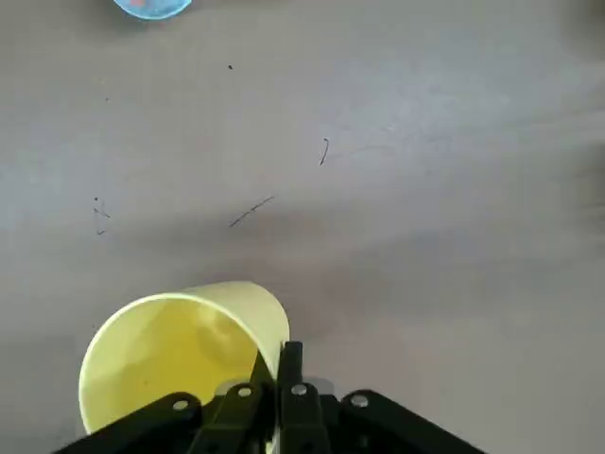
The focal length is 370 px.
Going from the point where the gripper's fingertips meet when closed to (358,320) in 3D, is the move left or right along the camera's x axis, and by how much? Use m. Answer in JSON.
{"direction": "right", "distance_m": 0.054}

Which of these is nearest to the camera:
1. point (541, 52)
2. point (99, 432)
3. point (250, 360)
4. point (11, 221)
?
point (99, 432)

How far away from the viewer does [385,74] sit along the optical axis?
0.273m

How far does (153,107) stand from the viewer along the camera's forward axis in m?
0.288

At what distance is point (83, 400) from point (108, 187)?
0.683 ft

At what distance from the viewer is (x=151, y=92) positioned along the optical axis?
28.7cm

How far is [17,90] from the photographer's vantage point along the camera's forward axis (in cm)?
29.3

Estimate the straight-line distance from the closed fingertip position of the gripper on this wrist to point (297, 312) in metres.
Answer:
0.153

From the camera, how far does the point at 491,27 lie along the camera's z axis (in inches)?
10.38

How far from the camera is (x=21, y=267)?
31.7 cm

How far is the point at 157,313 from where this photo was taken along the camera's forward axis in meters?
0.175

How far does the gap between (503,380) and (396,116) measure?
236 millimetres

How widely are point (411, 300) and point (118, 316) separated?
22.7 cm

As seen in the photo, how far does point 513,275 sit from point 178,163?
0.284 meters

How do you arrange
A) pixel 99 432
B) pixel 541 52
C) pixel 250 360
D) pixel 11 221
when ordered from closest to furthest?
1. pixel 99 432
2. pixel 250 360
3. pixel 541 52
4. pixel 11 221

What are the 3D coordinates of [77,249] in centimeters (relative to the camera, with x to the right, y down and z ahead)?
(-19.4, 1.8, 31.1)

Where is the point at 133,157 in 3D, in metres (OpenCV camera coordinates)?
(-0.138, -0.058, 0.296)

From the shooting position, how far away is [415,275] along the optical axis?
296 millimetres

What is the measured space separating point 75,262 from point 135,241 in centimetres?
5.9

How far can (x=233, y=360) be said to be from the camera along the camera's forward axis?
210 mm

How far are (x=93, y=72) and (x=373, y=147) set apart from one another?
0.229 metres

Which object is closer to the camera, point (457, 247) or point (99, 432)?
point (99, 432)

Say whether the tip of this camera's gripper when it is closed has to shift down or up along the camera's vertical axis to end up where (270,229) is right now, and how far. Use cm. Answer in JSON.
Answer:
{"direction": "up", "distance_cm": 5.4}

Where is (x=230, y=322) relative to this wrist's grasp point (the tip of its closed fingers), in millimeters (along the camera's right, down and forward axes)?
(-34, -1, 54)

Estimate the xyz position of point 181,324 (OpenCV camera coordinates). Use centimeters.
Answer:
(-6.6, 5.1, 19.5)

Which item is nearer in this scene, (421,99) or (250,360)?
(250,360)
